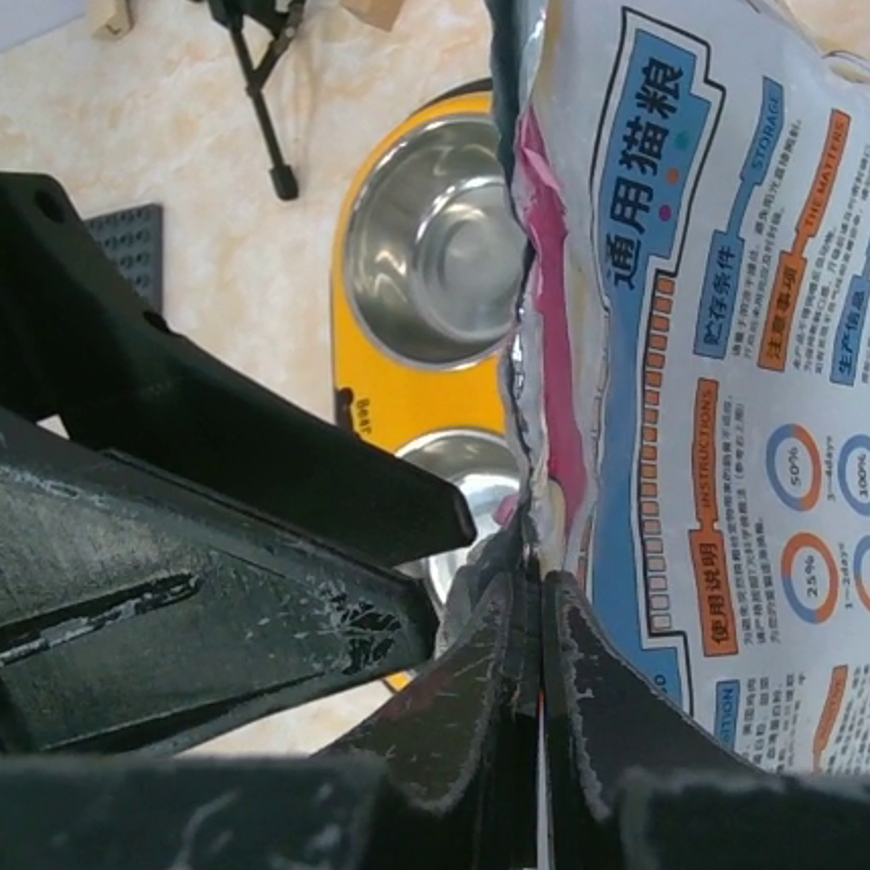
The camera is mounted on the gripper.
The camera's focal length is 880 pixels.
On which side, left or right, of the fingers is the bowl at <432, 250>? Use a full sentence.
The side of the gripper that the bowl at <432, 250> is on is the left.

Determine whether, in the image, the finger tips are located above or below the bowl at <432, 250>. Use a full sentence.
In the image, the finger tips are below the bowl at <432, 250>.

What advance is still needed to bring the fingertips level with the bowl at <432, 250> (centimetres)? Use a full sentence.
Counting only the direction the gripper points, the bowl at <432, 250> is ahead of the jaw tips by 34.8 cm.

